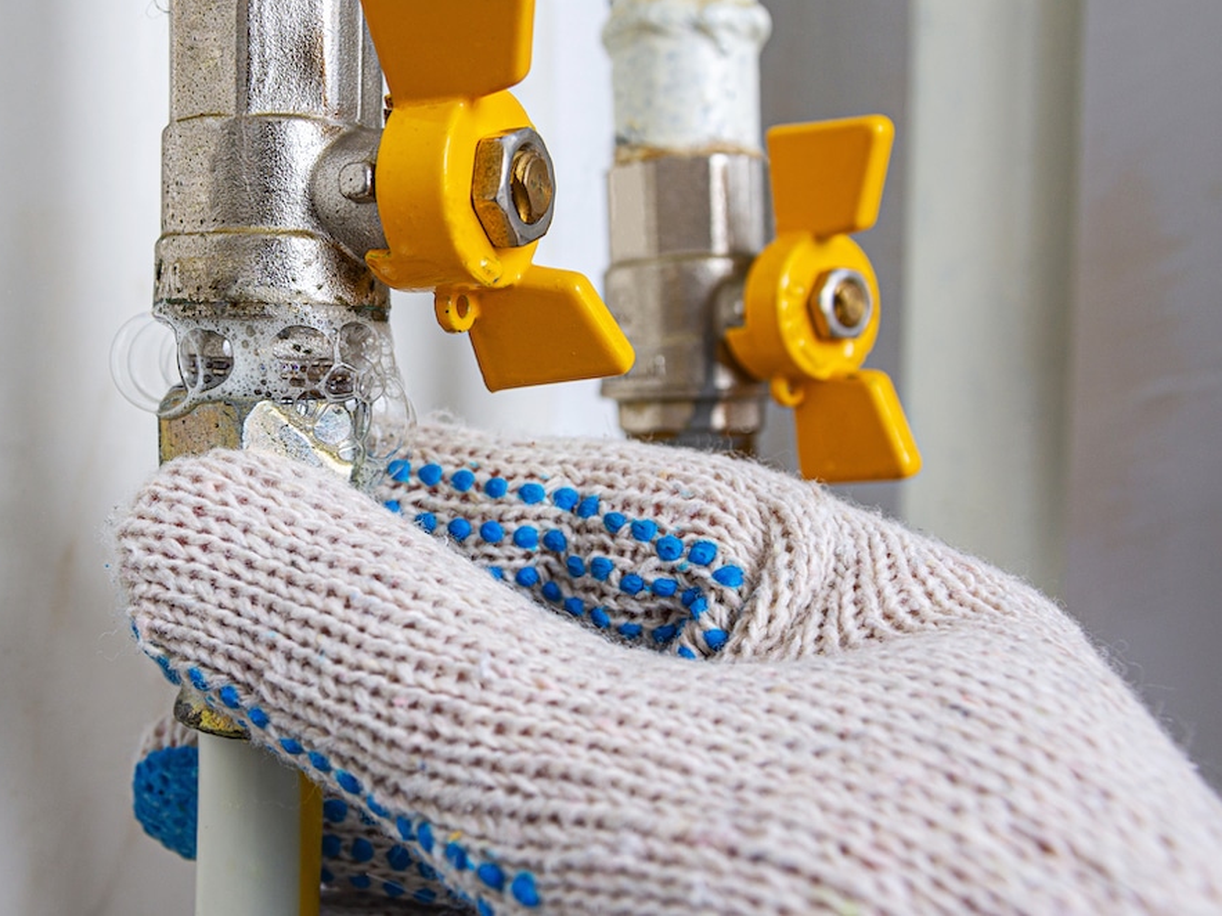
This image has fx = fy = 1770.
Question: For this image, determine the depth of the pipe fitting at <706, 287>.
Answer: About 12.0 in

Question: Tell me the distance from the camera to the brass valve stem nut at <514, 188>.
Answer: About 8.8 in

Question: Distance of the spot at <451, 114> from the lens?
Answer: About 8.6 in

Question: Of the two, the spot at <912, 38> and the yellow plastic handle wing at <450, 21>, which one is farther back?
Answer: The spot at <912, 38>

